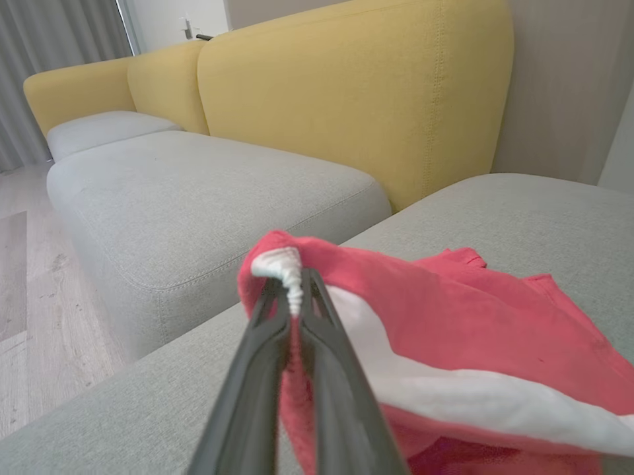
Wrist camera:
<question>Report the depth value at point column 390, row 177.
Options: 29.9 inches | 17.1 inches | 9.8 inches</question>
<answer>29.9 inches</answer>
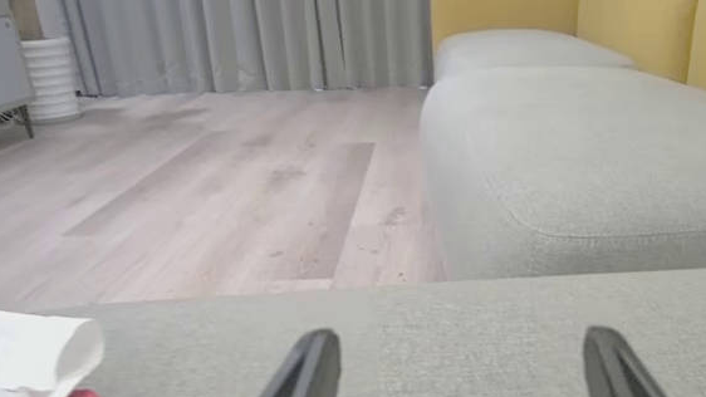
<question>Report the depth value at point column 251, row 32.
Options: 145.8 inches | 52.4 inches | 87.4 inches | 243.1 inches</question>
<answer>145.8 inches</answer>
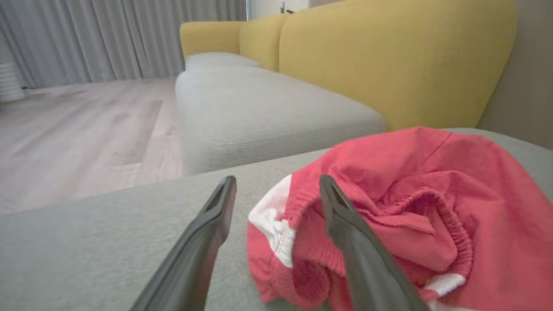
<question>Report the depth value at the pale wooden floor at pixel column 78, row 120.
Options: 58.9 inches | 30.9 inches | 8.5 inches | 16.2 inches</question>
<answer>58.9 inches</answer>
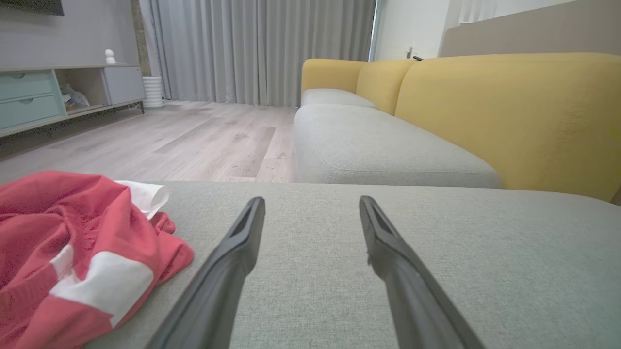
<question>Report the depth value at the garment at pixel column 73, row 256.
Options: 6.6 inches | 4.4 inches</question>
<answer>6.6 inches</answer>
